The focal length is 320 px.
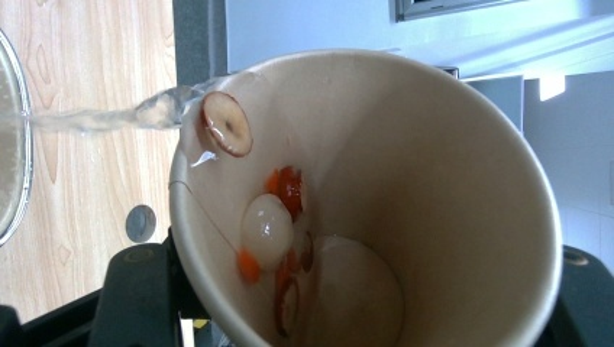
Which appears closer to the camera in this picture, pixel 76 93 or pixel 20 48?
pixel 20 48

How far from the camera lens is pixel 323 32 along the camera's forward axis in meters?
1.452

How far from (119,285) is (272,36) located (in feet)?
5.373

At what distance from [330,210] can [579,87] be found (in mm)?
2045

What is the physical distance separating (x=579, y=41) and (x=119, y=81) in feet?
5.756

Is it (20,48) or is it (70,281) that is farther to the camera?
(70,281)

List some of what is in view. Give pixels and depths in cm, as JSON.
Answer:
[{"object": "paper cup", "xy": [404, 210], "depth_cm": 12.1}]

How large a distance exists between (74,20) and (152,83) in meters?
0.113

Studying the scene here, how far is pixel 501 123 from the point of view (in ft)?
0.261

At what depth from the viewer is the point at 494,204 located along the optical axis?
79mm

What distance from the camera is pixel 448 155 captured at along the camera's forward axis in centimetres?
9.3

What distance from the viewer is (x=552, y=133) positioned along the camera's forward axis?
174.1 cm

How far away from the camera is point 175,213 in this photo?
2.51 inches

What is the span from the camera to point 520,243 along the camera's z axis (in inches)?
2.69

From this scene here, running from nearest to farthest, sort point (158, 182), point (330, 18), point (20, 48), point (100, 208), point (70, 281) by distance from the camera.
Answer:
1. point (20, 48)
2. point (70, 281)
3. point (100, 208)
4. point (158, 182)
5. point (330, 18)

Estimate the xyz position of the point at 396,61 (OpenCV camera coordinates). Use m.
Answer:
(0.027, -0.034, 0.094)

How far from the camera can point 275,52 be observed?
60.53 inches

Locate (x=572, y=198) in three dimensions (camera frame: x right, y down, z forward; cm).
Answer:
(149.1, 13.7, 173.9)
